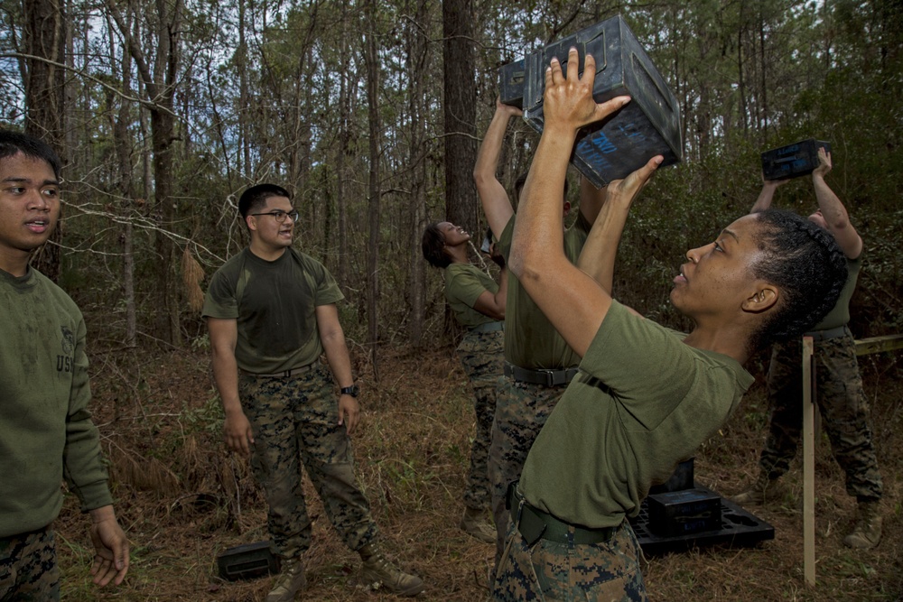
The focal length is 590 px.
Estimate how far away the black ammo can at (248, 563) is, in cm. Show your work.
Edges: (217, 571), (279, 560)
Physical size ≈ 37.6 cm
Size in the image = sqrt((279 - 217)^2 + (571 - 560)^2) = 63 px
Distance = focal length * physical size / size in the image = 590 * 37.6 / 63 = 352.1 cm
